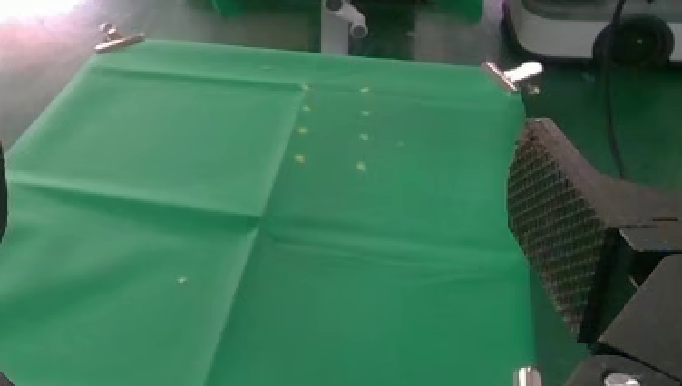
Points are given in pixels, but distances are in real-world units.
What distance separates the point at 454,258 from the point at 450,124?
248mm

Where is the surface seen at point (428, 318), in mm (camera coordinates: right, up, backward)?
(77, -115, -776)

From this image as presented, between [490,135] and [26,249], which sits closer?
[26,249]

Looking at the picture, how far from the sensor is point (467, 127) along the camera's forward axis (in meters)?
1.033

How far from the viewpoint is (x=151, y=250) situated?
798mm

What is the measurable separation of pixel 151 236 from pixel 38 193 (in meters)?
0.148

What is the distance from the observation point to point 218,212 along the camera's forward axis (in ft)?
2.802

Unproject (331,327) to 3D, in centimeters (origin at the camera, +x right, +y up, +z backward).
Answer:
(-1.3, -12.2, -75.0)

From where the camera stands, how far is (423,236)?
862 mm

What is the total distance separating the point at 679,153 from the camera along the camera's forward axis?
2.169 meters

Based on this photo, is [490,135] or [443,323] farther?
[490,135]

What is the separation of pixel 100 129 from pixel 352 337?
42.1 centimetres

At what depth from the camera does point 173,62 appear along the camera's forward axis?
1084 millimetres

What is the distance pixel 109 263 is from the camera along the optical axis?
776mm

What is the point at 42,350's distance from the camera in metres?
0.687

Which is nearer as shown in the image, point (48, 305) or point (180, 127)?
point (48, 305)

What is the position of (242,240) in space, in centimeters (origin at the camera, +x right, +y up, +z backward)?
(-10.5, -4.9, -82.6)

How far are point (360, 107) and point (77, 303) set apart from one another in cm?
46.6

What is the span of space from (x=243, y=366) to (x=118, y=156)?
1.090ft

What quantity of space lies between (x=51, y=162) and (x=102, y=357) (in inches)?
11.69

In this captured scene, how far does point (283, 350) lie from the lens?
723mm
